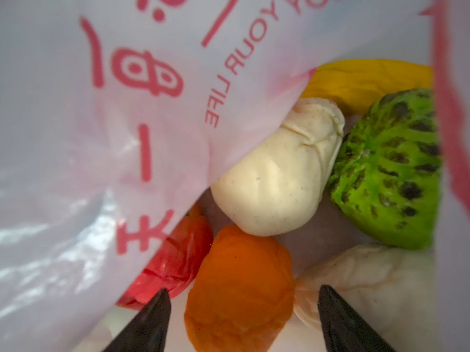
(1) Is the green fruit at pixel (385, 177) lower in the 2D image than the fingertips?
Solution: no
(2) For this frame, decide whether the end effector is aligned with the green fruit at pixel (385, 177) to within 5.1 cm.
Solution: no
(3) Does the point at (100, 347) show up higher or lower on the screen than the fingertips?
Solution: lower
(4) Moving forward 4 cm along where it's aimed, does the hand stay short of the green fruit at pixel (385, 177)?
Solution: no
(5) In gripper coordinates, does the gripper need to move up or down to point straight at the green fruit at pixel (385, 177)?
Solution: up
